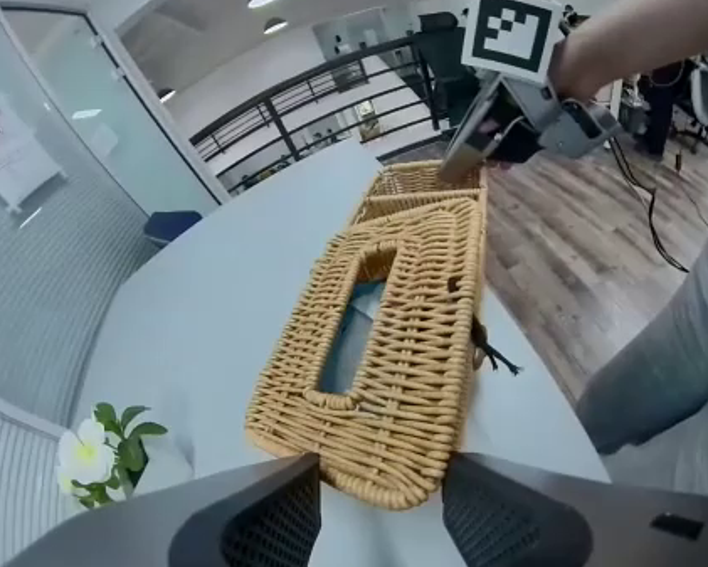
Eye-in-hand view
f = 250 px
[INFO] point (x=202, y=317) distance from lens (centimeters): 41.3
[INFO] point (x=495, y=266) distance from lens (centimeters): 112.4
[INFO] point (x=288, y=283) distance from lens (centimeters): 37.4
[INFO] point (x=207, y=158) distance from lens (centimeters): 209.2
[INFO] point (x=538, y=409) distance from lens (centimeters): 15.3
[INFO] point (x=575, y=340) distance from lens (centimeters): 75.7
